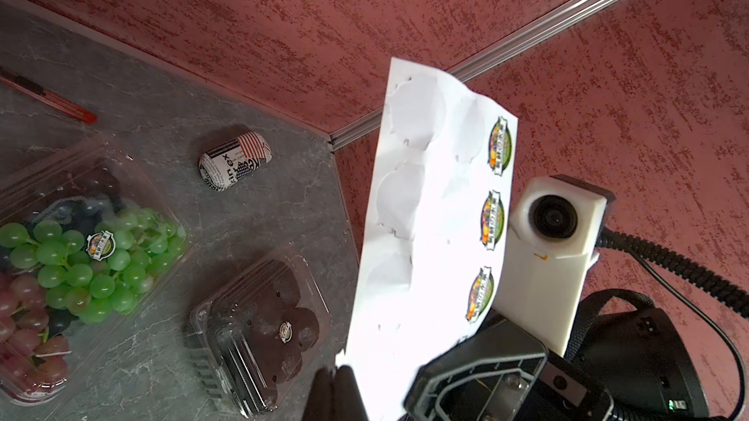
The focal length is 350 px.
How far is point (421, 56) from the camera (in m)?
0.742
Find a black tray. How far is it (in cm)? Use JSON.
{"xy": [266, 336], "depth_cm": 42.1}
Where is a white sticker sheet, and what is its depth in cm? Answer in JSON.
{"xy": [427, 223], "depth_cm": 11.6}
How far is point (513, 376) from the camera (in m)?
0.158
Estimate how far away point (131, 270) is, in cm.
32.4
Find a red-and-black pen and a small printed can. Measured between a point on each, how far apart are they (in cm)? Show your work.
Red-and-black pen: pixel (40, 95), depth ≈ 37.7 cm
Small printed can: pixel (234, 157), depth ≈ 55.3 cm
Difference in the image plane ≈ 16.9 cm
Depth difference = 55.3 − 37.7 = 17.6 cm
Distance = √(difference in the image plane² + depth difference²) = √(16.9² + 17.6²) = 24.4 cm
